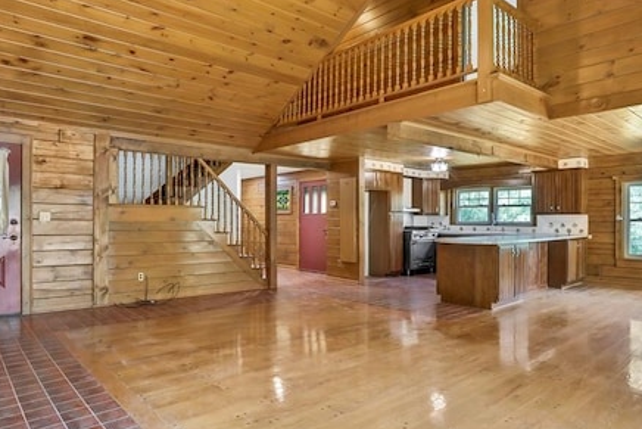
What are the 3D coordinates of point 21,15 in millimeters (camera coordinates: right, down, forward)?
(-2511, -1671, 3971)

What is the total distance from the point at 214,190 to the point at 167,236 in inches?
51.7

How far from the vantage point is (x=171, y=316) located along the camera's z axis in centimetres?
524

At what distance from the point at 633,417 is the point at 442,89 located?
3.11 m

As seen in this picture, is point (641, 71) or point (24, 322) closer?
point (641, 71)

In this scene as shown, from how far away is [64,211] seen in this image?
18.5 feet

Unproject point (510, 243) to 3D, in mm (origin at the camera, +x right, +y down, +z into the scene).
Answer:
(2462, 384, 5528)

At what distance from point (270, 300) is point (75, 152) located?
3076 mm

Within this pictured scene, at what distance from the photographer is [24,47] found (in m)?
4.31

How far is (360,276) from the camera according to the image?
7.65 m

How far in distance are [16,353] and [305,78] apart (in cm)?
408

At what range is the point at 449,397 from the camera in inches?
105

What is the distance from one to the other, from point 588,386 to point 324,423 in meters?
1.81

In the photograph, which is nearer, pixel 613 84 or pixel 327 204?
pixel 613 84

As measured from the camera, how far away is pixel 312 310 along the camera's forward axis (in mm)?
5421

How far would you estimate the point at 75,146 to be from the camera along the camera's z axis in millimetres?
5720

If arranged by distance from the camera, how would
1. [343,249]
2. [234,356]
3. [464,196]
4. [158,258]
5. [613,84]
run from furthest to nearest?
[464,196] → [343,249] → [158,258] → [613,84] → [234,356]

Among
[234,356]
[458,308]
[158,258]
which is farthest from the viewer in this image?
[158,258]

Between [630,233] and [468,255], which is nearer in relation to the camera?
[468,255]

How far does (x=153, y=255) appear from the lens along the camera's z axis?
6.33m

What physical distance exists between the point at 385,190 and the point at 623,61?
4700 millimetres

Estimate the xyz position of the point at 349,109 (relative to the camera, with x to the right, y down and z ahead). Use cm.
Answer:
(37, -127, 539)

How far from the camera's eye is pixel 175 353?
12.4 feet
